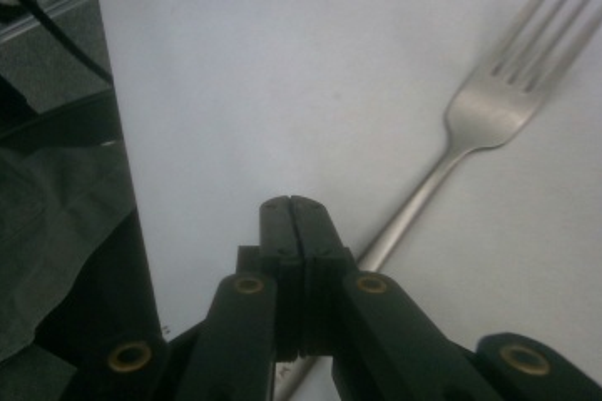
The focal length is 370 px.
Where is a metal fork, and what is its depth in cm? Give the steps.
Location: (509, 84)
Edge pixels: (449, 105), (499, 145)
Apparent size = √((499 − 449)² + (145 − 105)²) = 64 px
Actual size ≈ 2.1 cm
Distance from the camera = focal length × actual size / apparent size = 370 × 2.1 / 64 = 12.1 cm
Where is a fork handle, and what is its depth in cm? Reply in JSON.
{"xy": [378, 249], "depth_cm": 11.9}
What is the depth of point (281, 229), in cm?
8.7
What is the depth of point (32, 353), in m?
0.184
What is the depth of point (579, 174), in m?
0.113
